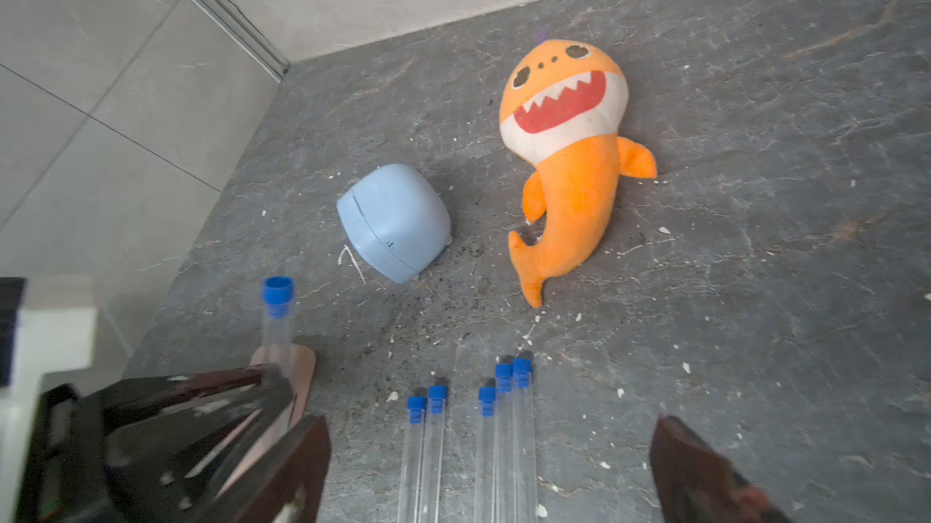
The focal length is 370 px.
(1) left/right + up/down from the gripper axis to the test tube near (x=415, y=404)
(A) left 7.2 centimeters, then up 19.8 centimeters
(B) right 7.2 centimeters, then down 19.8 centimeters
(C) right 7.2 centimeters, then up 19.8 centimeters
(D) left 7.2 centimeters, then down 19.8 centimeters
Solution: D
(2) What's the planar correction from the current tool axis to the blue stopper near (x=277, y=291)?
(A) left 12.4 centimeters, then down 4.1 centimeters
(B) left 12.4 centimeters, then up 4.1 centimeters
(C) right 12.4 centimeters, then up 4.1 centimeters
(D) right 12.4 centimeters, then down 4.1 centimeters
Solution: A
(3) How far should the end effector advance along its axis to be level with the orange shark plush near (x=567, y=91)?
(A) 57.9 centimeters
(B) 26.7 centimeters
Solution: B
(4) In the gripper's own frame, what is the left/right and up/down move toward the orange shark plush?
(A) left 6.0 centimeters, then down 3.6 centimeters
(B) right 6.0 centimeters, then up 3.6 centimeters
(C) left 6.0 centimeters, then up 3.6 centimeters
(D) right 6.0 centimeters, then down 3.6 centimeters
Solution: B
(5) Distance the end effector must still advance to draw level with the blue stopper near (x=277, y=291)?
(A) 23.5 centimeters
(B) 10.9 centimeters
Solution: B
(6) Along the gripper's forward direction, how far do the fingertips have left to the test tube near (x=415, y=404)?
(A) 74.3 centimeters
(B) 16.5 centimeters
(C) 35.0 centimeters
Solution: B
